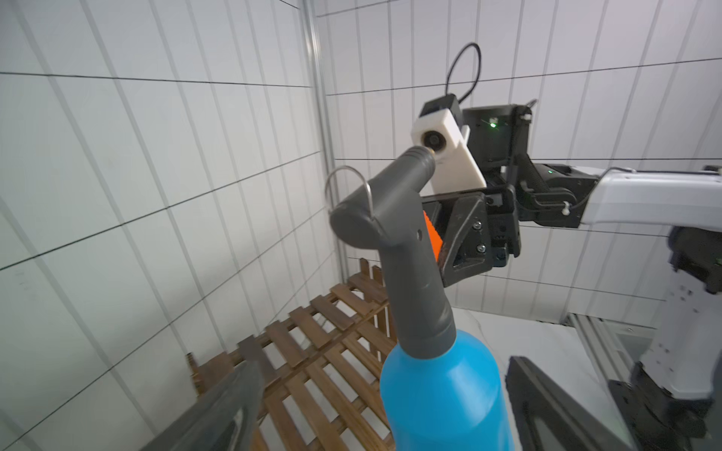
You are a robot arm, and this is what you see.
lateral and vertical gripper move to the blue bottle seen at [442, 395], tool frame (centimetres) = 4.5 right, 7.6 down
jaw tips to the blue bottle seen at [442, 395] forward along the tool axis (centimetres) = 3.6
